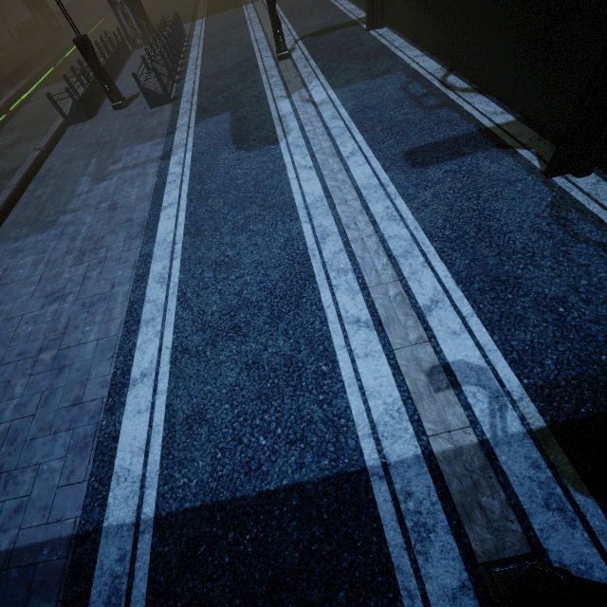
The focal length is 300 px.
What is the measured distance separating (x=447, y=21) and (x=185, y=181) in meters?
9.37

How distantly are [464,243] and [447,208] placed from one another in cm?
102

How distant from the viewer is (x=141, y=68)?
669 inches

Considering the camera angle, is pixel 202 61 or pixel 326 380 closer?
pixel 326 380

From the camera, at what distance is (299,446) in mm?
4070

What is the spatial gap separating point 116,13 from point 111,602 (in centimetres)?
2779

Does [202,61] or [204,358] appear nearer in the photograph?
[204,358]

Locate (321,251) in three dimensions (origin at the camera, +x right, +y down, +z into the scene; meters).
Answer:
(0.35, -1.04, 6.09)

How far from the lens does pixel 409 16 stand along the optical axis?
1139 centimetres

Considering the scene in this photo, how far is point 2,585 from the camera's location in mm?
3789

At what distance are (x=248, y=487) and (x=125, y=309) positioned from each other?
4339 mm

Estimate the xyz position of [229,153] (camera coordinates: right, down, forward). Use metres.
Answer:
(-2.27, -4.58, 9.25)

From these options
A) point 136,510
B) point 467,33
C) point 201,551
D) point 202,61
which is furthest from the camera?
point 202,61

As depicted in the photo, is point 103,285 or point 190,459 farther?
point 103,285

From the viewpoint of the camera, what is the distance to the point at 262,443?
418cm

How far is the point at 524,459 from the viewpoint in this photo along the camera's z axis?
3525 millimetres

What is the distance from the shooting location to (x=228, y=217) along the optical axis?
735cm

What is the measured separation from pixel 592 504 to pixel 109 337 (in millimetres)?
7425

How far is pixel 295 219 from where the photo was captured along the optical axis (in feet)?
22.4

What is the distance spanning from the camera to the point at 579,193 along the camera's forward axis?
569cm

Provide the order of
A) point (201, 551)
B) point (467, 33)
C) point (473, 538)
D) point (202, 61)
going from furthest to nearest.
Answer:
point (202, 61) > point (467, 33) > point (201, 551) > point (473, 538)

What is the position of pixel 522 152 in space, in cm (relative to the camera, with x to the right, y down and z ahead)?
(481, -333, 668)

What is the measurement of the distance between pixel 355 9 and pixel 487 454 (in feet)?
68.3
